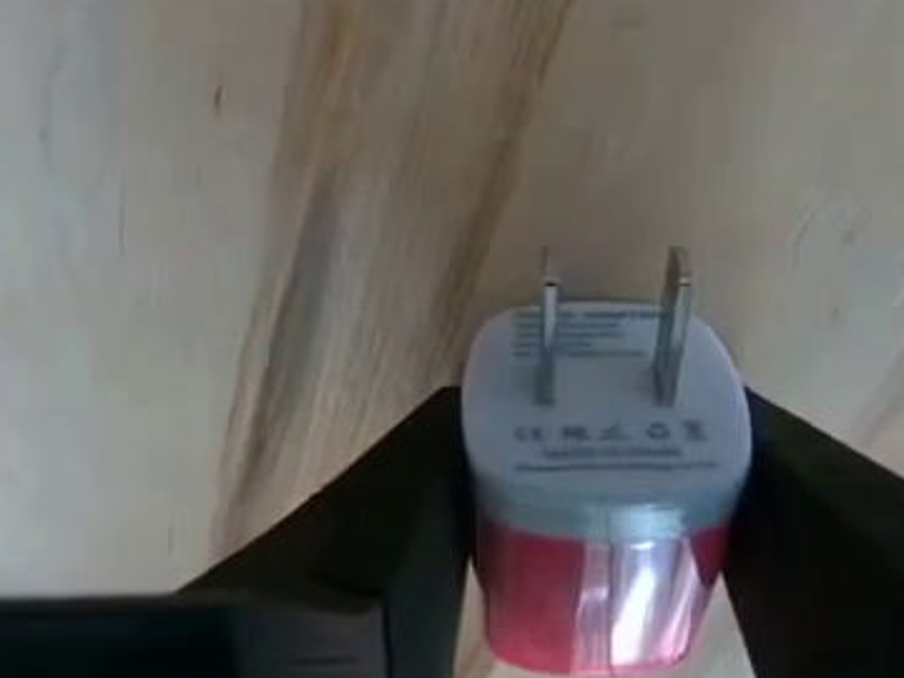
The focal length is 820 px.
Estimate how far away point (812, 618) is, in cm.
7.6
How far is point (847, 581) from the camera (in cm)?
7.0
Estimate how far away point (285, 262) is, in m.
0.115
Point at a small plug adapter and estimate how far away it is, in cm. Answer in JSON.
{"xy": [606, 483], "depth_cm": 8.2}
